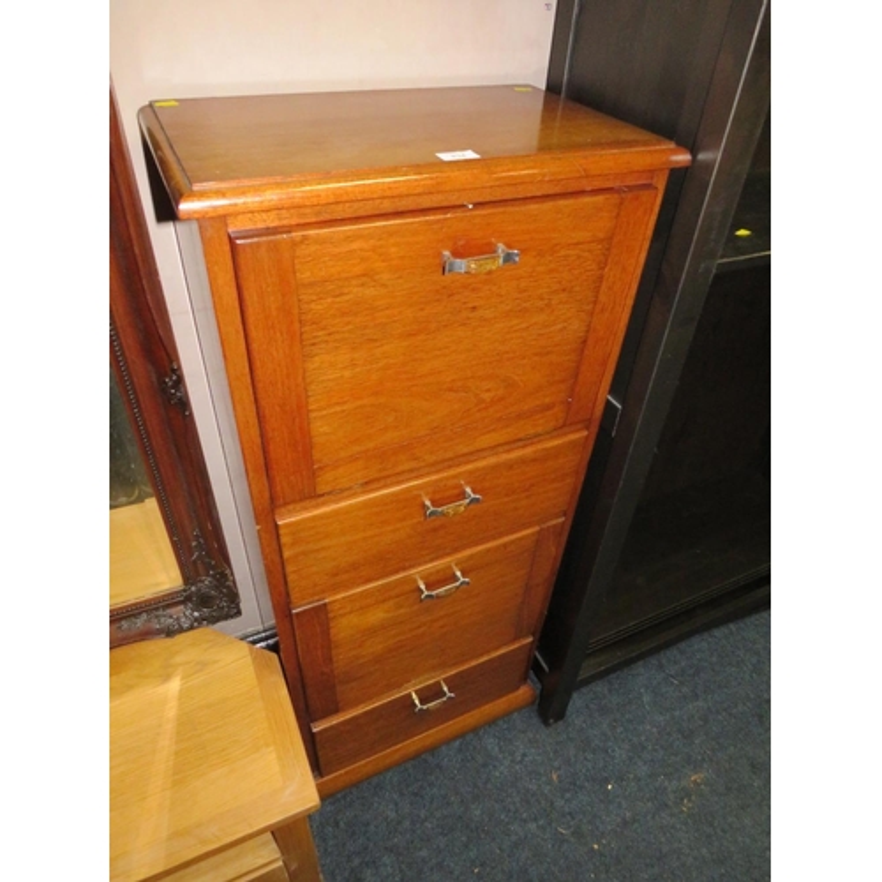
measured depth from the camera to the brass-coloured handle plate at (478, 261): 1.046 metres.
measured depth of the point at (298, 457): 1.130 metres.
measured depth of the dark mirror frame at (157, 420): 1.337 metres.
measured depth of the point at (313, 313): 1.013 metres.
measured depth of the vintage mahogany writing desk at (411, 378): 1.141 metres.
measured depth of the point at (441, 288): 1.072 metres.
